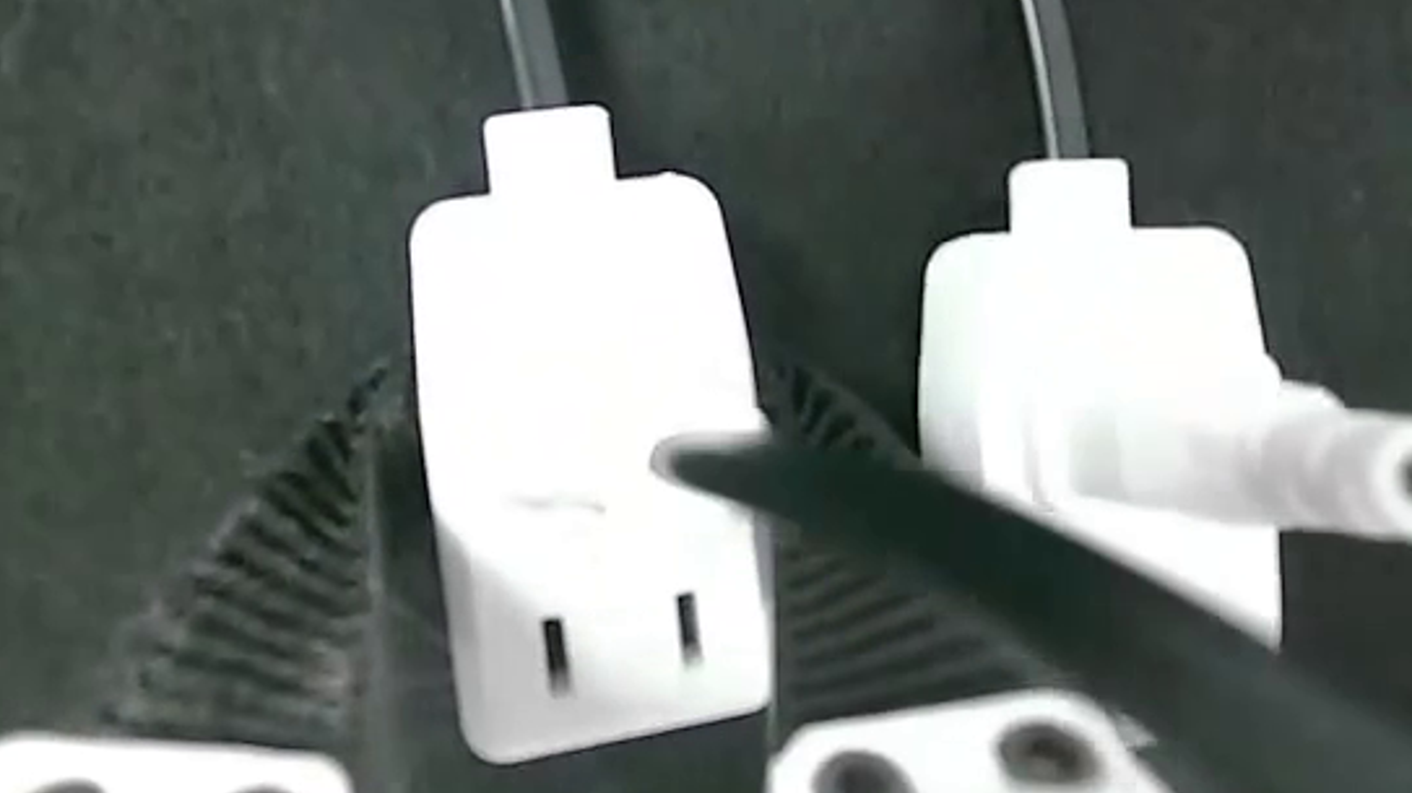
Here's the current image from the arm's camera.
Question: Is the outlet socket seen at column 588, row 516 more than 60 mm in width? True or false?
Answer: false

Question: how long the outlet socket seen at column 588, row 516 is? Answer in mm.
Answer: 53 mm

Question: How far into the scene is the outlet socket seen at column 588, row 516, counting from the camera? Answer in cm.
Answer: 9.9 cm

